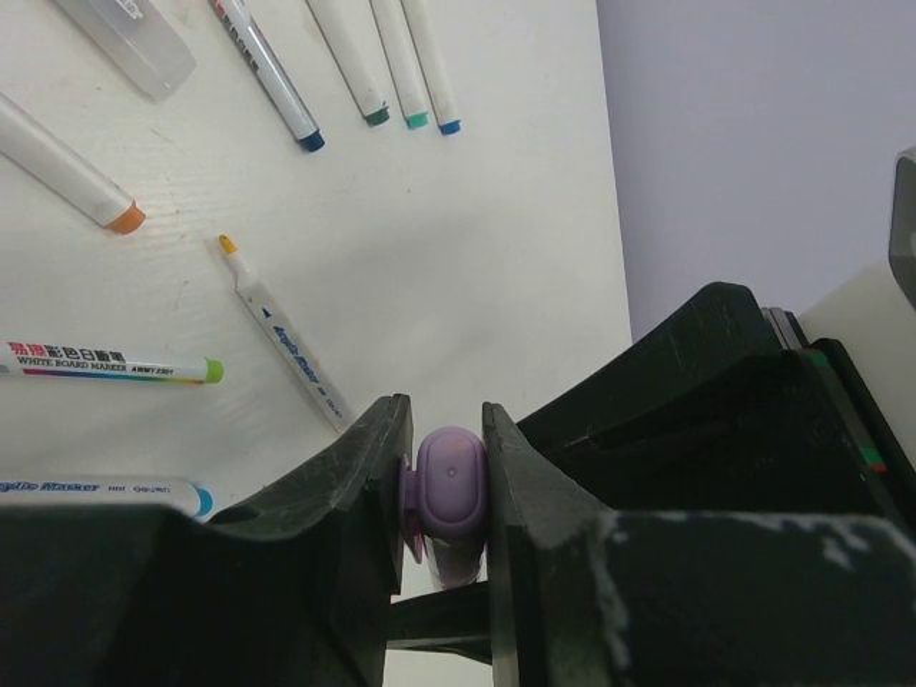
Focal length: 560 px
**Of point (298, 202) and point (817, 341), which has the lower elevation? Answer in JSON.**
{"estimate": "point (298, 202)"}

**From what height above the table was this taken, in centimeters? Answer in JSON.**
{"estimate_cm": 19.5}

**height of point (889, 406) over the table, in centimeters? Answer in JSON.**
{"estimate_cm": 20.8}

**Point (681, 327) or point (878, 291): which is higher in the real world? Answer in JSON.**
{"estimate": "point (878, 291)"}

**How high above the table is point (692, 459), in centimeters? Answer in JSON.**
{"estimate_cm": 16.8}

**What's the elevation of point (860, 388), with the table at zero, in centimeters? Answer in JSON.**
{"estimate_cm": 20.3}

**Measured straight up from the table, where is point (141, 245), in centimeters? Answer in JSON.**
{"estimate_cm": 0.0}

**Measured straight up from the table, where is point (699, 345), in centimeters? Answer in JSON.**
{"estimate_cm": 17.2}

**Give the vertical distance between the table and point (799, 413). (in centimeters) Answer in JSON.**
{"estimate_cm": 19.2}

